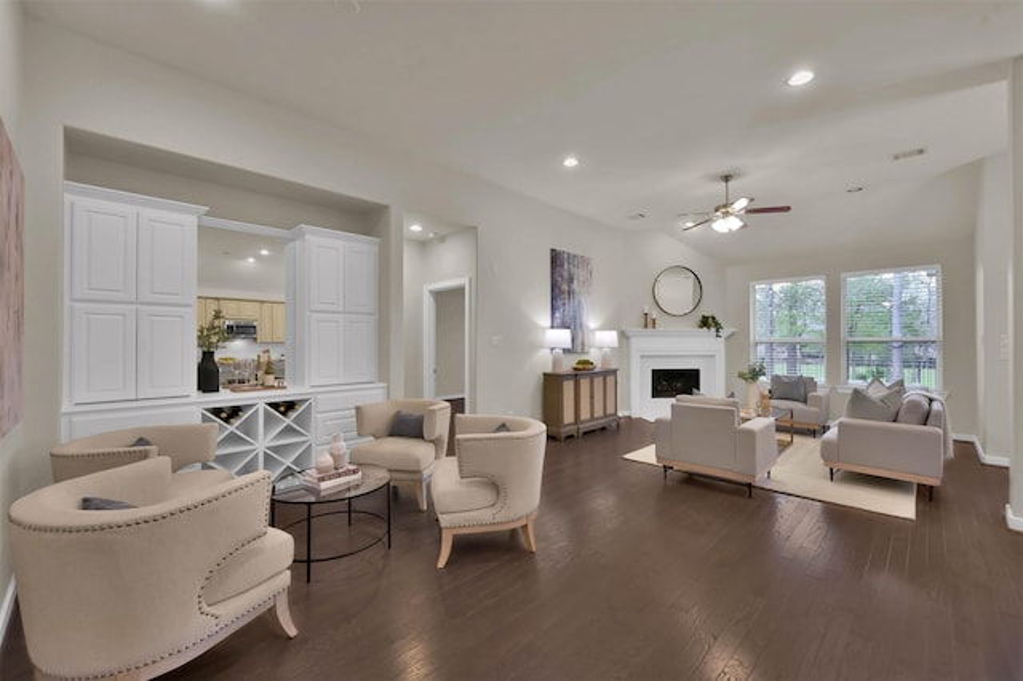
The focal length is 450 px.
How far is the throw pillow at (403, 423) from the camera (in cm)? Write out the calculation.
Edge pixels: (389, 424), (423, 424)
True span ~ 29.8 cm
Apparent span = 423 - 389 = 34 px
Distance = focal length * true span / apparent span = 450 * 29.8 / 34 = 394.4 cm
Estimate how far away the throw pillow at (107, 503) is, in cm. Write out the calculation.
Edge pixels: (80, 506), (134, 506)
True span ~ 20.6 cm
Apparent span = 134 - 80 = 54 px
Distance = focal length * true span / apparent span = 450 * 20.6 / 54 = 171.7 cm
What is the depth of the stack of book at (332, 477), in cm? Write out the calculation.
Edge pixels: (302, 484), (362, 476)
True span ~ 36.8 cm
Apparent span = sqrt((362 - 302)**2 + (484 - 476)**2) = 61 px
Distance = focal length * true span / apparent span = 450 * 36.8 / 61 = 271.5 cm
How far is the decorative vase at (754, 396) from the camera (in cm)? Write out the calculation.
Edge pixels: (752, 381), (754, 414)
True span ~ 40.2 cm
Apparent span = sqrt((754 - 752)**2 + (414 - 381)**2) = 33 px
Distance = focal length * true span / apparent span = 450 * 40.2 / 33 = 548.2 cm
